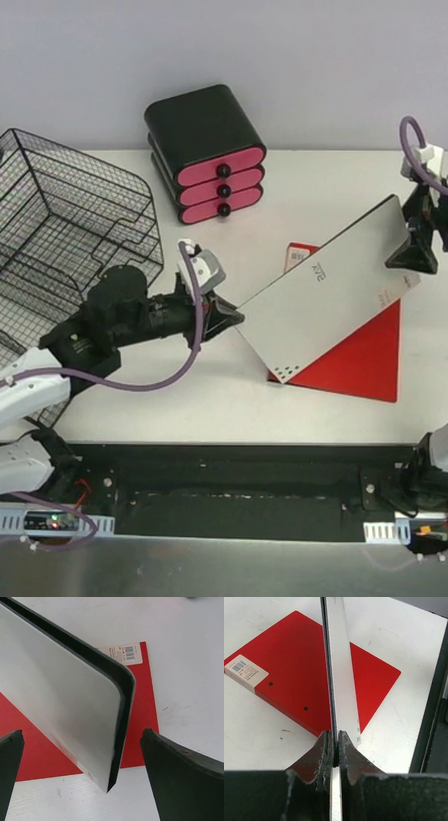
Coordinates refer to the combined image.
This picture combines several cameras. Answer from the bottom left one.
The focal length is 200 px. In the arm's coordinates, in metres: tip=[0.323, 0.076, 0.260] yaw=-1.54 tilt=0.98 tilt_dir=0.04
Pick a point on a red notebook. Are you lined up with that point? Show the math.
Red notebook: pixel (139, 713)
Spot straight below the gripper: (86, 732)
Offset right in the picture: about 0.102 m
Offset up in the picture: about 0.034 m
Picture right, in the arm's axes = (cos(yaw), sin(yaw)) = (cos(-1.54), sin(-1.54)) = (0.031, -1.000)
Picture up, in the arm's axes = (-sin(yaw), cos(yaw)) = (1.000, 0.031)
Move = offset right * picture right + offset up * picture up = 0.102 * (0.031, -1.000) + 0.034 * (1.000, 0.031) = (0.037, -0.101) m
New position = tip + move = (0.323, 0.076) + (0.037, -0.101) = (0.360, -0.025) m
Distance to move = sqrt(0.037^2 + (-0.101)^2) = 0.108 m
Lined up (within 0.02 m)? 0.108 >= 0.02, so no
